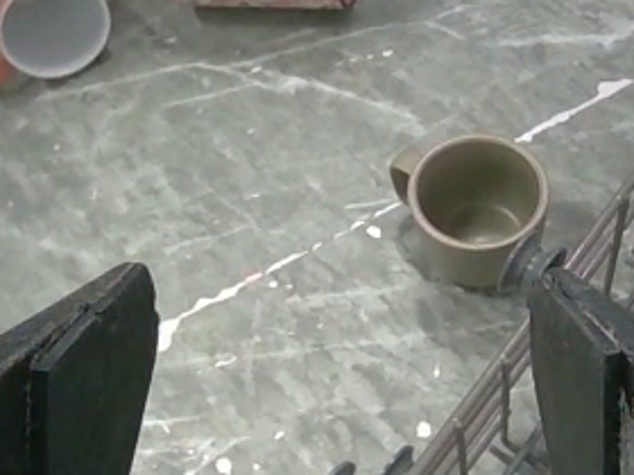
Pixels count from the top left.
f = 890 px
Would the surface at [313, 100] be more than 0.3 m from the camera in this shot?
Yes
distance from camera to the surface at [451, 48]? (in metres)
0.537 m
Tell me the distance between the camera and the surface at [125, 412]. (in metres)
0.135 m
